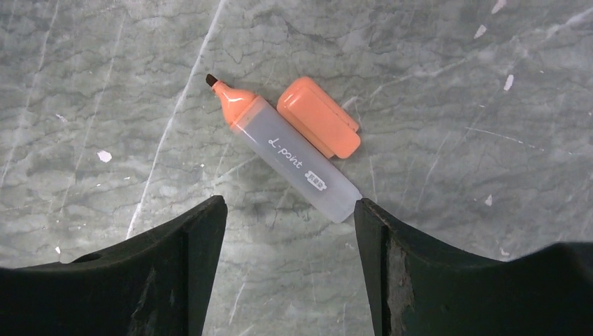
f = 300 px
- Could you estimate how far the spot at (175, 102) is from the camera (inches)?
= 6.5
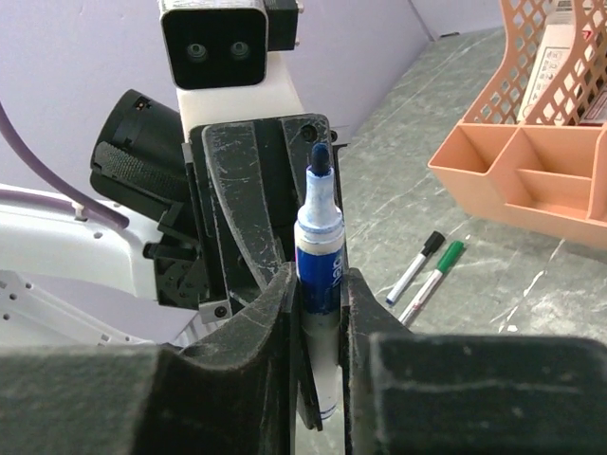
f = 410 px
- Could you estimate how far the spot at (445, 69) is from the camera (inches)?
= 28.6
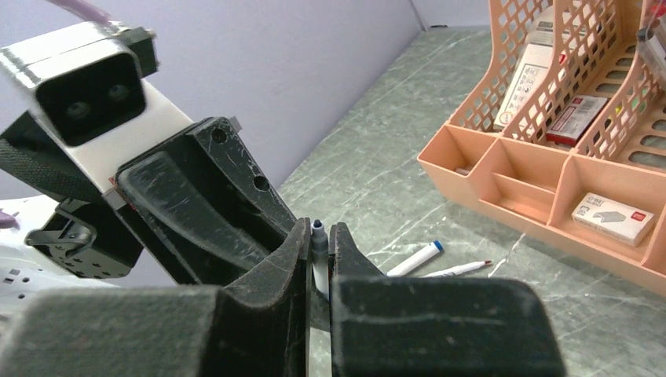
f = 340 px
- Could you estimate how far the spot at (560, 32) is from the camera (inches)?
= 15.1
